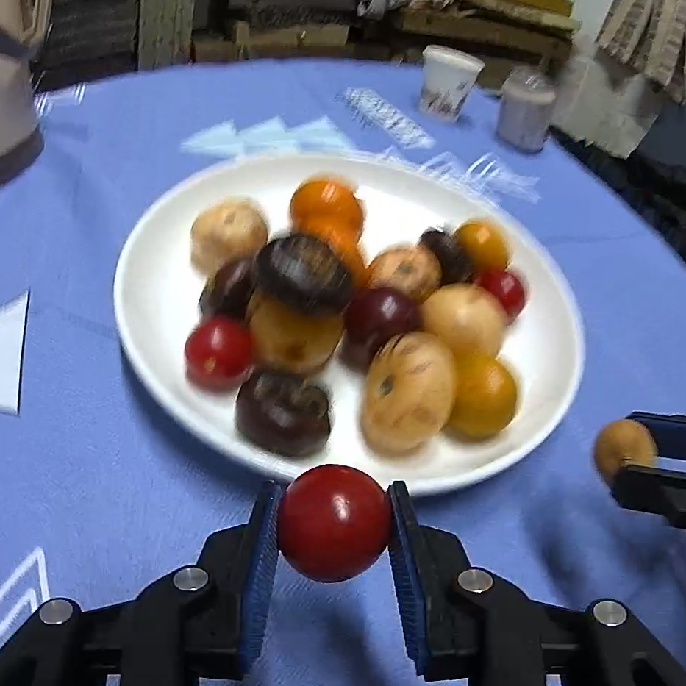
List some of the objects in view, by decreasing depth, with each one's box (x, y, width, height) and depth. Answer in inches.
- white paper cup: [419, 45, 65, 77]; 16.8 in
- orange cherry tomato: [454, 219, 56, 52]; 10.0 in
- orange cherry tomato: [290, 176, 75, 61]; 9.4 in
- white plate: [113, 154, 471, 340]; 8.8 in
- orange cherry tomato: [296, 218, 71, 69]; 8.6 in
- dark red round fruit: [341, 287, 82, 84]; 7.9 in

